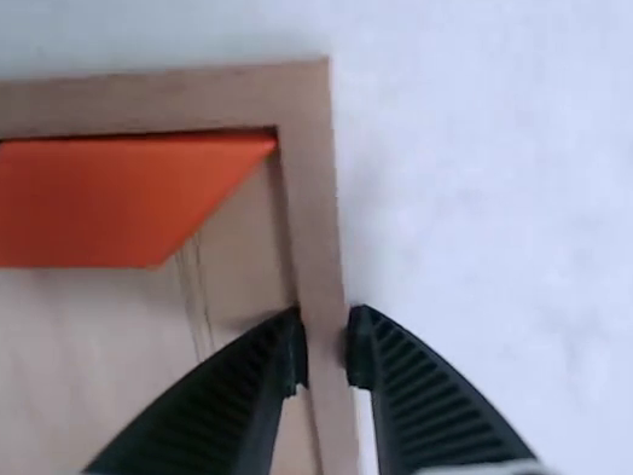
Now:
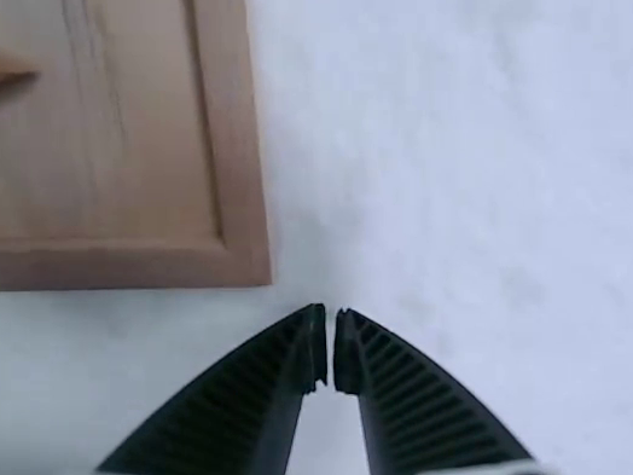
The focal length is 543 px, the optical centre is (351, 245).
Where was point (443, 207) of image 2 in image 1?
hidden
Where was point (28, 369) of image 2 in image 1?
out of view
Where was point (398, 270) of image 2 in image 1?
out of view
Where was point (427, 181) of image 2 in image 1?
hidden
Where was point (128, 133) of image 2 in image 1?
hidden
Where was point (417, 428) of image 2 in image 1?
on the gripper
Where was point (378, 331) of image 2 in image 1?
on the gripper
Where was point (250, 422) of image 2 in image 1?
on the gripper
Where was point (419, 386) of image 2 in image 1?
on the gripper
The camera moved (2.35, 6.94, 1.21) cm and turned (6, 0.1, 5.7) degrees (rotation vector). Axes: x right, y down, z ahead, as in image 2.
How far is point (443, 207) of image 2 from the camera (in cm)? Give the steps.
In image 1: hidden, so can't triangulate
Estimated depth ≈ 12.3 cm
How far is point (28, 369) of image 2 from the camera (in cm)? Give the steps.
In image 1: out of view, so can't triangulate
Estimated depth ≈ 13.9 cm
